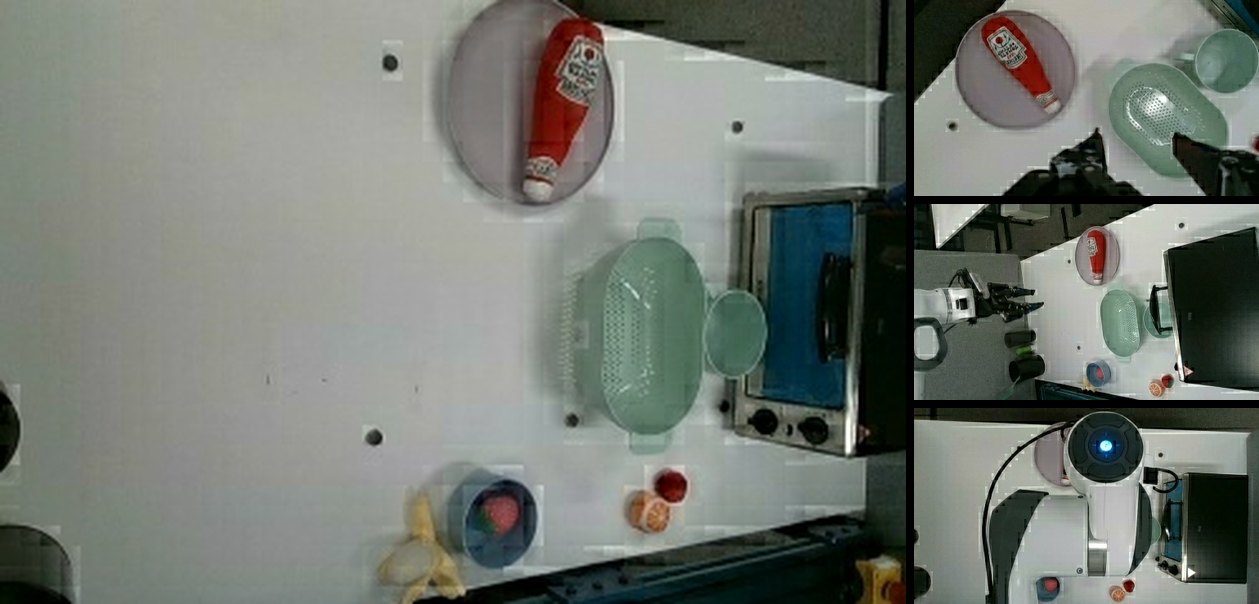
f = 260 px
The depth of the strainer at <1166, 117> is 54 cm.
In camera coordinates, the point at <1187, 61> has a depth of 53 cm.
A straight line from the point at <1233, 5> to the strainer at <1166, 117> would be 26 cm long.
